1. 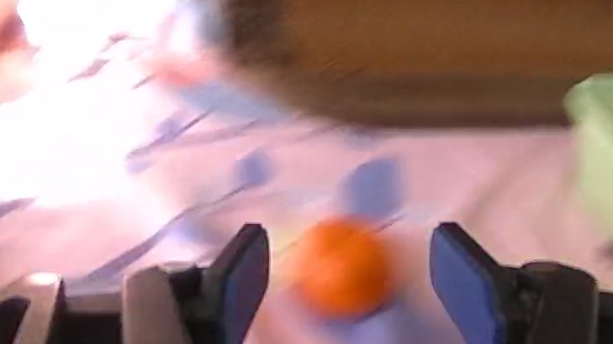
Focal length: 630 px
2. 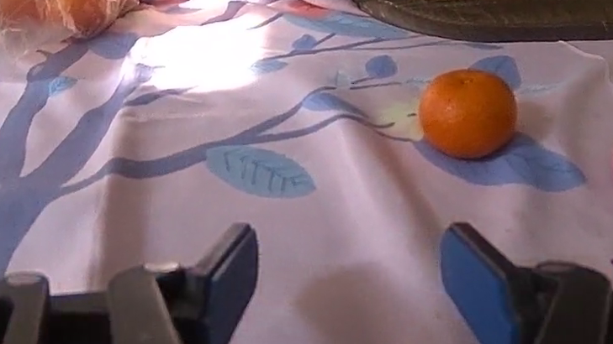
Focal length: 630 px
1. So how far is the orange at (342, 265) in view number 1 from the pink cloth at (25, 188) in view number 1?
I'd say 129mm.
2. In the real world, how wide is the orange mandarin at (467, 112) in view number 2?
Approximately 39mm.
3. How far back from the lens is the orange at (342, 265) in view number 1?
It's 209mm away.
